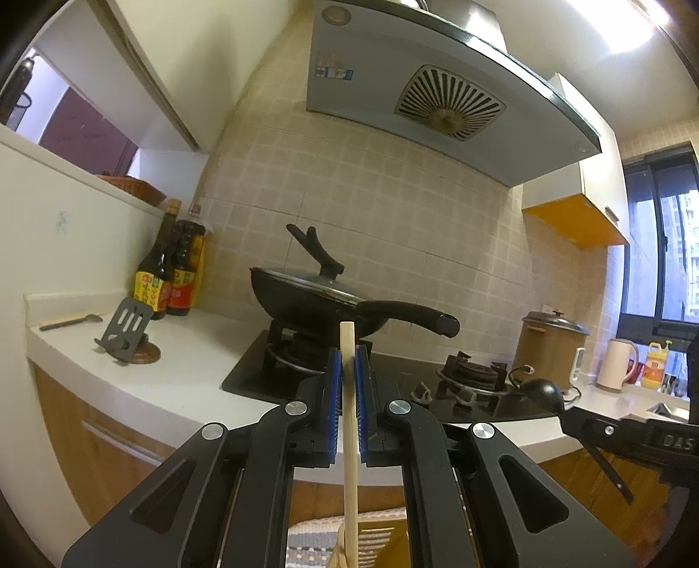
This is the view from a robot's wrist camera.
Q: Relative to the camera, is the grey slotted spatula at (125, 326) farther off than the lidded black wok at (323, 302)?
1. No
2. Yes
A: 1
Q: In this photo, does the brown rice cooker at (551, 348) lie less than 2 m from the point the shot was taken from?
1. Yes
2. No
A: 1
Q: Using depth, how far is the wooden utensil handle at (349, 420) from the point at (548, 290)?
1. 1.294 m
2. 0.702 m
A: 1
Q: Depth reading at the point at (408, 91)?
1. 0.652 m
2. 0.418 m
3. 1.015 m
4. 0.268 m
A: 1
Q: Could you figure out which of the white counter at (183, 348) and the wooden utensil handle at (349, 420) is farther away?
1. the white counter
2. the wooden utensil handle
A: 1
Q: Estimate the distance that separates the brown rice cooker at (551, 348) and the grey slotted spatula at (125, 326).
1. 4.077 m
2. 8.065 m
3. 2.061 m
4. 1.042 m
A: 4
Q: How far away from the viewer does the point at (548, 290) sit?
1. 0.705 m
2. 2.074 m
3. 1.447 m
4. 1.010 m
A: 4
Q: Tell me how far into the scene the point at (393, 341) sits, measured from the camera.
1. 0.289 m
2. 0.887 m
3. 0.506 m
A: 2
